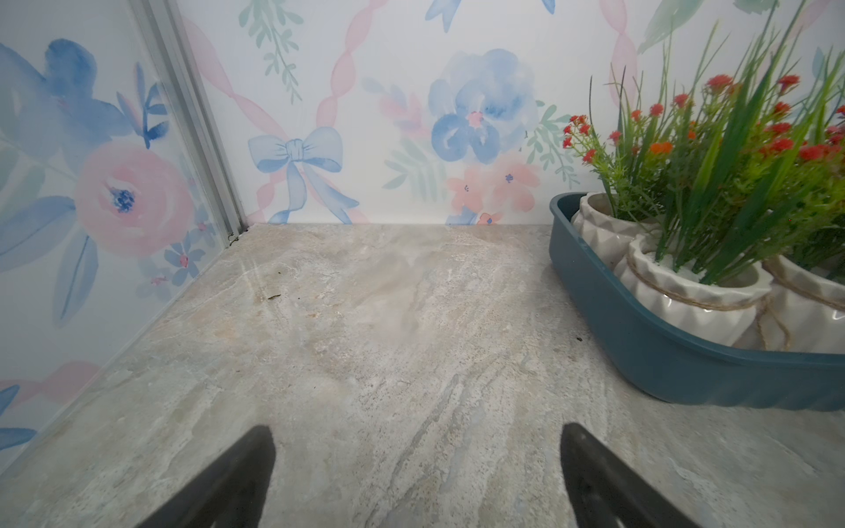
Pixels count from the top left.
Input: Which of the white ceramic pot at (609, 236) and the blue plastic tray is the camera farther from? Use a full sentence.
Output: In terms of distance to the camera, between the white ceramic pot at (609, 236) and the blue plastic tray the larger belongs to the white ceramic pot.
